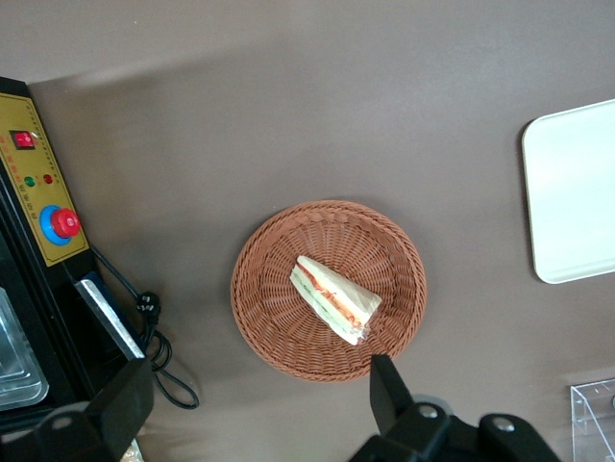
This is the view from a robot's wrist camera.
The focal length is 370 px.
| the basket near [260, 318] width estimate (meters) | 0.296 |
| depth of the tray near [577, 202] (meters) | 0.573 |
